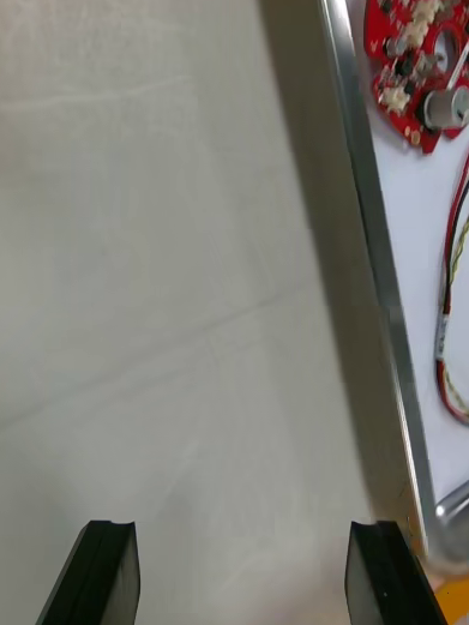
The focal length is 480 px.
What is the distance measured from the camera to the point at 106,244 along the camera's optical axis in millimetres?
171

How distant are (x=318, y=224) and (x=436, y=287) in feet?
0.261

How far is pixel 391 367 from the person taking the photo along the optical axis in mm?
205

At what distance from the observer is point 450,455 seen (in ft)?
0.892

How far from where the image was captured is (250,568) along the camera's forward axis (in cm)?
22.6

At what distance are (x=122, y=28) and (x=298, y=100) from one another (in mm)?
73

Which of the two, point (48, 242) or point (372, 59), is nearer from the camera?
point (48, 242)

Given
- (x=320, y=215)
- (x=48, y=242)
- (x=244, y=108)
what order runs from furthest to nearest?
(x=320, y=215), (x=244, y=108), (x=48, y=242)

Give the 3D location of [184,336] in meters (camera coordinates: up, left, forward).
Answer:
(-0.009, 0.020, 0.190)

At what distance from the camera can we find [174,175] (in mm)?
177

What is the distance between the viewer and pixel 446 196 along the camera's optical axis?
0.234 meters

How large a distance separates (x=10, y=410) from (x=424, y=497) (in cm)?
20.1

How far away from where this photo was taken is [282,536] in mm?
231

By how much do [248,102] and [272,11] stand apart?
37 millimetres

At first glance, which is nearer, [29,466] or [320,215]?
[29,466]

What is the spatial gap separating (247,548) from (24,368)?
13.4 cm

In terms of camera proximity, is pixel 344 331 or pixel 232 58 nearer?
pixel 232 58

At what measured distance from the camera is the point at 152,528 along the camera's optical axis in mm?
197

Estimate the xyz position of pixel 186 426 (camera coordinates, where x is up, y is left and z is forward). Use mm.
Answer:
(-47, 20, 198)

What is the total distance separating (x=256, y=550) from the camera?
8.88 inches

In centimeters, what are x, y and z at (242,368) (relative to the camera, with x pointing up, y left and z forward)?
(-2.4, -0.4, 20.5)

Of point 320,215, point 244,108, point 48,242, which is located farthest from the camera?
point 320,215

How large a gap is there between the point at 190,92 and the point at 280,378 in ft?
0.405
